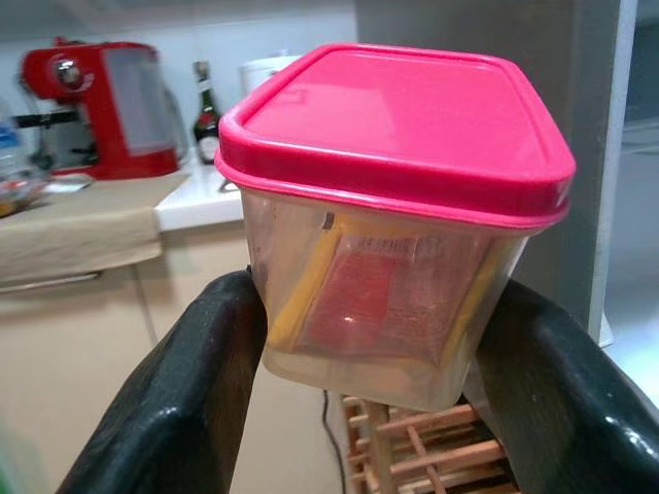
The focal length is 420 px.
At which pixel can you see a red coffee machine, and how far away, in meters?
(98, 108), 0.853 meters

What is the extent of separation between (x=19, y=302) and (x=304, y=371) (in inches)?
26.90

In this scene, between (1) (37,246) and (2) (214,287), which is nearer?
(2) (214,287)

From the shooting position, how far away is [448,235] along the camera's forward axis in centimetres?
7.0

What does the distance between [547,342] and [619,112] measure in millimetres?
195

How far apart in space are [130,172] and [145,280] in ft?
1.185

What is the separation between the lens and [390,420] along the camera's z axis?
426 millimetres

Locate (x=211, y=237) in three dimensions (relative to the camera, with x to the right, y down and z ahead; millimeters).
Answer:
(-186, -15, 635)

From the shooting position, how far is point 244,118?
2.96 inches

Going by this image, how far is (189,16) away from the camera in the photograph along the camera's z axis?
0.982m

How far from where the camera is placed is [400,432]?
398 millimetres

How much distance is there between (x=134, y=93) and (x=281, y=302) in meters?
0.953

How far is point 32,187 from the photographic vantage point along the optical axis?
0.701 m

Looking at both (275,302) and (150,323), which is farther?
(150,323)

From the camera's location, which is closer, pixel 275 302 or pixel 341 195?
pixel 341 195

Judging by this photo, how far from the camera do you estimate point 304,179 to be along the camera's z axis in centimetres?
6.7

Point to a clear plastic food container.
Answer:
[384,278]

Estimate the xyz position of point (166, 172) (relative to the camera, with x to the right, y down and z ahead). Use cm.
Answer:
(-37.7, -16.9, 93.6)

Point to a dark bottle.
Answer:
(207, 114)

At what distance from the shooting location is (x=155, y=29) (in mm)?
980
